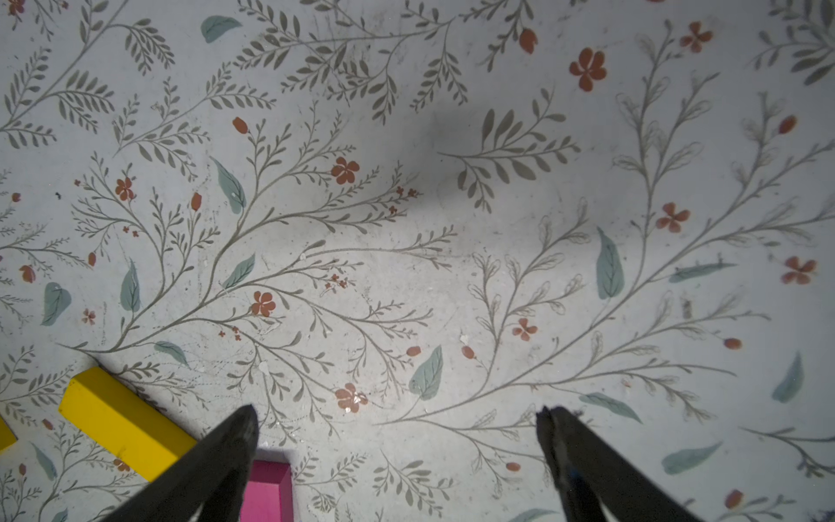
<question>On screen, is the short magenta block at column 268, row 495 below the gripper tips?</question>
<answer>Yes.</answer>
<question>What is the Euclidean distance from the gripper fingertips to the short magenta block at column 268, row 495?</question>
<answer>Approximately 14.7 cm.</answer>
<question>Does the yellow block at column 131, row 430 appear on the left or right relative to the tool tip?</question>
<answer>Left, judging by the image.</answer>
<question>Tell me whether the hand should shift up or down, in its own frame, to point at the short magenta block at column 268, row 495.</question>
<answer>It's down in the gripper's frame.</answer>
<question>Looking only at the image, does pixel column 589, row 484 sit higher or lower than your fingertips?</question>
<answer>Pixel column 589, row 484 is lower in the image.</answer>
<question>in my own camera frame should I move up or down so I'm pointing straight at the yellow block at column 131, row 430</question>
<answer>Camera frame says down.</answer>
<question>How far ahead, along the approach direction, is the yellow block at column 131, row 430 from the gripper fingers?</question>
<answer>Roughly 5.4 cm ahead of the tips.</answer>
